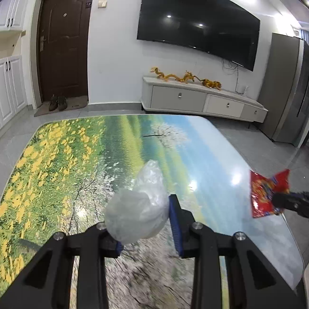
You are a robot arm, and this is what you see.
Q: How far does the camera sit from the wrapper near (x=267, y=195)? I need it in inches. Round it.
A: 6
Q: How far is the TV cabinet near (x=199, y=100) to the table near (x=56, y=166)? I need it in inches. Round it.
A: 57
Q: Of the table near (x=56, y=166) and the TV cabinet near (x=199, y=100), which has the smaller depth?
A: table
